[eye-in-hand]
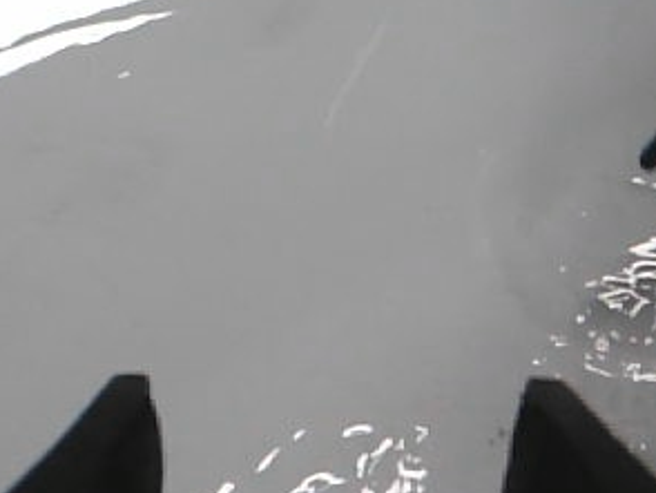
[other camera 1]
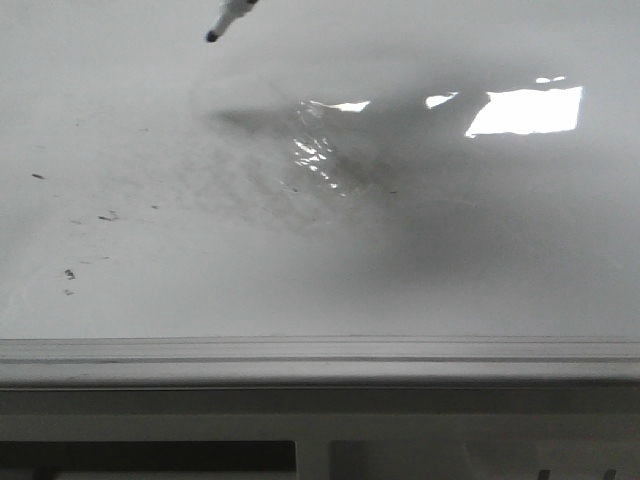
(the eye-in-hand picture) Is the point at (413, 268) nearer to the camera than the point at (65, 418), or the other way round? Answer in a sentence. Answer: Of the point at (65, 418) and the point at (413, 268), the camera is closer to the point at (65, 418).
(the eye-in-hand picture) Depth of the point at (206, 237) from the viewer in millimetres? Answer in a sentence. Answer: In camera coordinates, the point at (206, 237) has a depth of 208mm.
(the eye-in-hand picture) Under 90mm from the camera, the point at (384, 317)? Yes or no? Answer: no
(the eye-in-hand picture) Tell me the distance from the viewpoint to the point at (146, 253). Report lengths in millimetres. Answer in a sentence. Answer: Judging by eye, the point at (146, 253) is 204mm from the camera.
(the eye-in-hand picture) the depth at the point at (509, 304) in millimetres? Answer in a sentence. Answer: The distance between the lens and the point at (509, 304) is 229mm.
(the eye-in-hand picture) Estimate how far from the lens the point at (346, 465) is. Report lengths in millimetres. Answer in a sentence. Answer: The estimated depth of the point at (346, 465) from the camera is 206mm.
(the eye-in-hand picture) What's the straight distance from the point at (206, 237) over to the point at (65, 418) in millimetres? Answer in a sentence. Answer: The point at (206, 237) and the point at (65, 418) sit about 41mm from each other.
